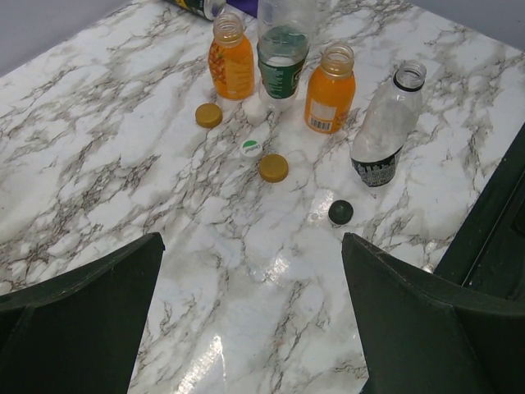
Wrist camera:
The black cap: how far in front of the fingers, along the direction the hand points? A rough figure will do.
Approximately 17 centimeters.

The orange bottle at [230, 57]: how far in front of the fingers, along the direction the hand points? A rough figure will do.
Approximately 35 centimeters.

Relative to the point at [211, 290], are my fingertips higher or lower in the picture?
The fingertips are higher in the picture.

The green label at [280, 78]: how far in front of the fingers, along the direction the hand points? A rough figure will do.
Approximately 29 centimeters.

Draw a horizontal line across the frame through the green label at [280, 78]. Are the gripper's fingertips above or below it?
In the frame, the gripper's fingertips are below the green label at [280, 78].

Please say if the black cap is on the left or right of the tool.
Looks like right.

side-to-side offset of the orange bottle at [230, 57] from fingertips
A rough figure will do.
For the orange bottle at [230, 57]: 4 centimeters left.

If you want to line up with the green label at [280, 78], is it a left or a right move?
Confirmed: right.

